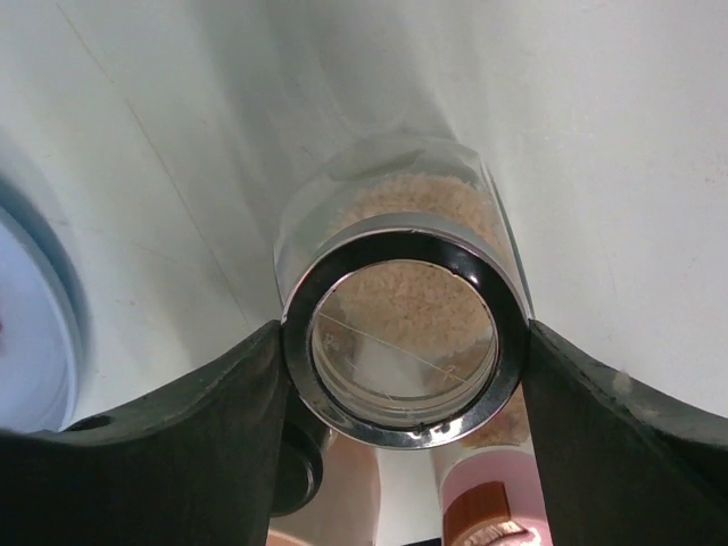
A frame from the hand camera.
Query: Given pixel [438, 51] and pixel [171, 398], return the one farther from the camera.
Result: pixel [438, 51]
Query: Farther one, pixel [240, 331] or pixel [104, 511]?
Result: pixel [240, 331]
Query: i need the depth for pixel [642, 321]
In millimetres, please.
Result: 230 mm
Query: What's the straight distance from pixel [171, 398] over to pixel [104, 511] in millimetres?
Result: 30 mm
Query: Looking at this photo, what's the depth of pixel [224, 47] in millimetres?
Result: 220 mm
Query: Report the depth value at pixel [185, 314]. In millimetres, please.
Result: 265 mm
